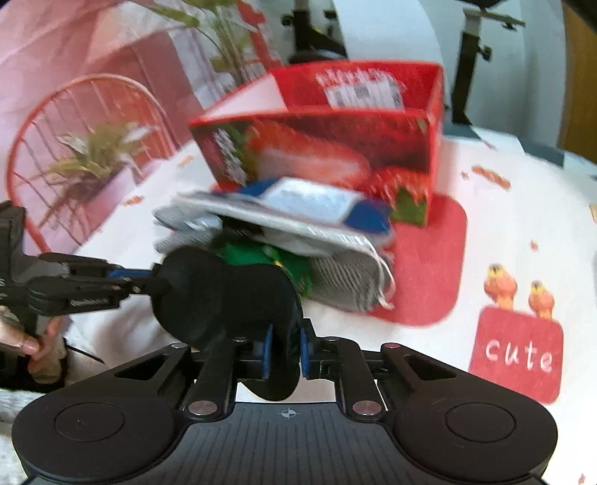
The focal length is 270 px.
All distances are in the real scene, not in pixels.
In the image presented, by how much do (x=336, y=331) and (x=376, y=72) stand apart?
0.382 metres

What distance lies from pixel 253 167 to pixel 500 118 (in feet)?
3.850

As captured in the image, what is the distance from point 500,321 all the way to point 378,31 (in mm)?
934

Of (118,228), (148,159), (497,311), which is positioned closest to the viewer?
(497,311)

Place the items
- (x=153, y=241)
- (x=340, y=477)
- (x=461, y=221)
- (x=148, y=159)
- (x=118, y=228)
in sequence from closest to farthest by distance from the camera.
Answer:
(x=340, y=477) < (x=461, y=221) < (x=153, y=241) < (x=118, y=228) < (x=148, y=159)

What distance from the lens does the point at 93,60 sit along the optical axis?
0.357m

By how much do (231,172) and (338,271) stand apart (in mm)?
230

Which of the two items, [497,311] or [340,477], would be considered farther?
[497,311]

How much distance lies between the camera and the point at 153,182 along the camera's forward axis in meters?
0.555

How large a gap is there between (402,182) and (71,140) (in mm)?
586

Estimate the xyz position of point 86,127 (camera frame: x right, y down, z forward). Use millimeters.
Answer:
(-409, -274, 413)

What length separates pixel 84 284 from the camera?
0.644ft

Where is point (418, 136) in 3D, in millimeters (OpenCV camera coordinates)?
(110, -103, 196)

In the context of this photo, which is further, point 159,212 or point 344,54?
point 344,54

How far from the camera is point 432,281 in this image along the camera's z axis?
23.1 centimetres

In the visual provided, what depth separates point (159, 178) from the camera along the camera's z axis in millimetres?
557

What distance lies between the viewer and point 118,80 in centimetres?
42.7

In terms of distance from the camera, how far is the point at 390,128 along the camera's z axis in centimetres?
20.5

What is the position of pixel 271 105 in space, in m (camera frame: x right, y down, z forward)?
(-0.026, -0.283, 0.452)

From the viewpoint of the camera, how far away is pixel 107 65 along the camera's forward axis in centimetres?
38.9

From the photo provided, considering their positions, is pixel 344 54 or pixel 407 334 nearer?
pixel 407 334

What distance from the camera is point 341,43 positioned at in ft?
2.426

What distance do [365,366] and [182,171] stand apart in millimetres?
561
